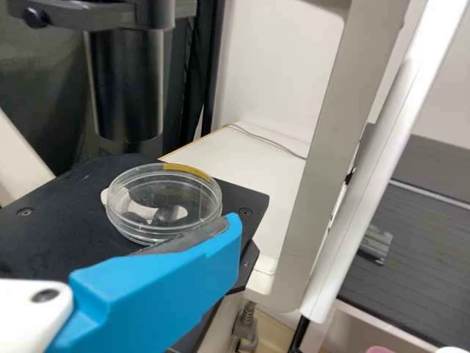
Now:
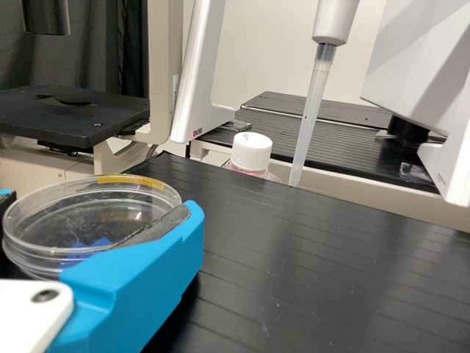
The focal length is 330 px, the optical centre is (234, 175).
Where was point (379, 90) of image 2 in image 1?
out of view
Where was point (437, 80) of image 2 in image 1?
out of view
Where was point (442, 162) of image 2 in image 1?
out of view
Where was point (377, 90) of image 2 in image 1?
out of view
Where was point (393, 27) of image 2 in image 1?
out of view
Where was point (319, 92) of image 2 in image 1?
out of view
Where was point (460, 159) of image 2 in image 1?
out of view
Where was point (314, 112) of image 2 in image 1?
out of view
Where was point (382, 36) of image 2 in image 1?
out of view
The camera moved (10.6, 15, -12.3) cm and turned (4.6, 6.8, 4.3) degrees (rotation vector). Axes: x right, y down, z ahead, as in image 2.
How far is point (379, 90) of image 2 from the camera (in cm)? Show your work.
Match in image 1: out of view, so can't triangulate
Depth by eye ≈ 54.7 cm
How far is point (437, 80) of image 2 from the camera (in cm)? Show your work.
Match in image 1: out of view, so can't triangulate
Depth by eye ≈ 39.5 cm
